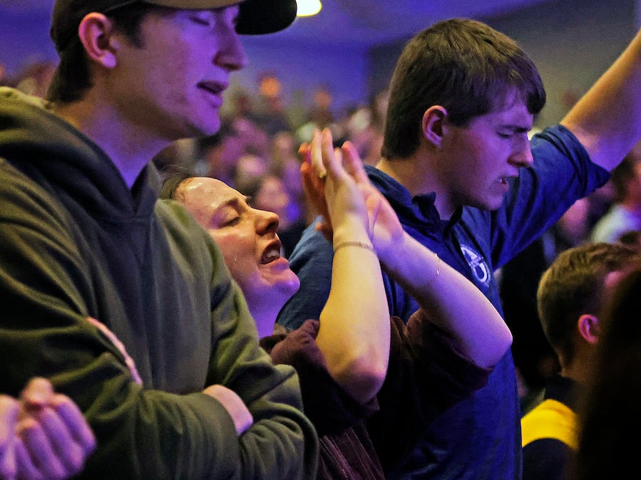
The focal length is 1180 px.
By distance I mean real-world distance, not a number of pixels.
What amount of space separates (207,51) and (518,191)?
1130 mm

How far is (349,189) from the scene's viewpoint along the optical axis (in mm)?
1922

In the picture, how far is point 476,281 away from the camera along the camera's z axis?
2294mm

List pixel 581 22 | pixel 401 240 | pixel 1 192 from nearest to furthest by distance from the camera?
pixel 1 192
pixel 401 240
pixel 581 22

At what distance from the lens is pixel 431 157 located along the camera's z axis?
2359mm

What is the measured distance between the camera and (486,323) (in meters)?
2.05

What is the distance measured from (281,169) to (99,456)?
7783 mm

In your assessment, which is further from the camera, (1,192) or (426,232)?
(426,232)

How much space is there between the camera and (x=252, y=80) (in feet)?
46.1

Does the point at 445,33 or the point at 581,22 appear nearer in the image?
the point at 445,33

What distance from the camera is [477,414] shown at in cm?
216

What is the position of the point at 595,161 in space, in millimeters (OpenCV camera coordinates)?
(618, -178, 2710)

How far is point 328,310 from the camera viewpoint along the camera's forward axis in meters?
1.83

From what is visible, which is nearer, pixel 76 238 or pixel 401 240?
pixel 76 238

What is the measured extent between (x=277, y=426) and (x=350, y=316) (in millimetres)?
297

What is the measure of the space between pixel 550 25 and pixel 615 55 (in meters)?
1.07

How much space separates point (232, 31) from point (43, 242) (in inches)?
17.7

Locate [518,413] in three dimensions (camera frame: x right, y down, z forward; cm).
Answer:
(38, 33, 228)

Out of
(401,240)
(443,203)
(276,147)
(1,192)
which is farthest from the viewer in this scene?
(276,147)

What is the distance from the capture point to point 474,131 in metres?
2.34

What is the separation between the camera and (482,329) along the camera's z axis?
6.68 ft

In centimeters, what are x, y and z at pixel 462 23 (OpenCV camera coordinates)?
(30, -45, 249)

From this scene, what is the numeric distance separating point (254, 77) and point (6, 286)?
12.8m
